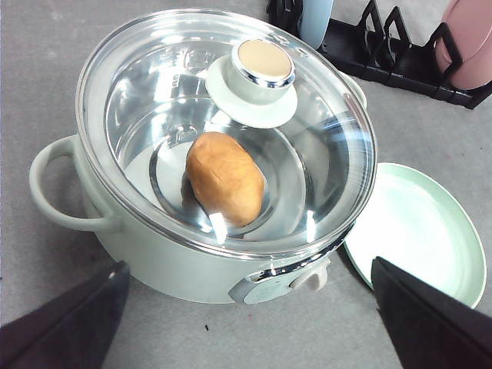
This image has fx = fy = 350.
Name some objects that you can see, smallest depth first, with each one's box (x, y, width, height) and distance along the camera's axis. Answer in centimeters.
- brown bread roll: [186, 132, 78, 95]; 29.4 cm
- glass pot lid: [76, 9, 300, 250]; 33.3 cm
- light green plate: [345, 163, 142, 145]; 47.3 cm
- light blue cup: [299, 0, 34, 49]; 47.7 cm
- black dish rack: [267, 0, 225, 109]; 60.7 cm

